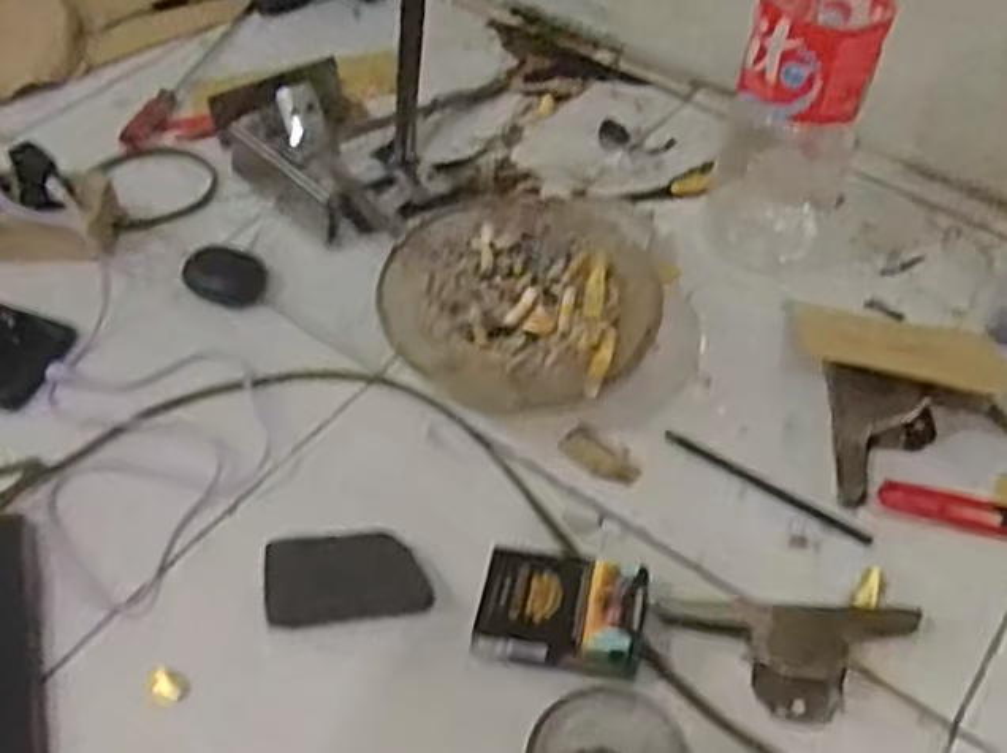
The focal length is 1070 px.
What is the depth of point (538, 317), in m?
0.709
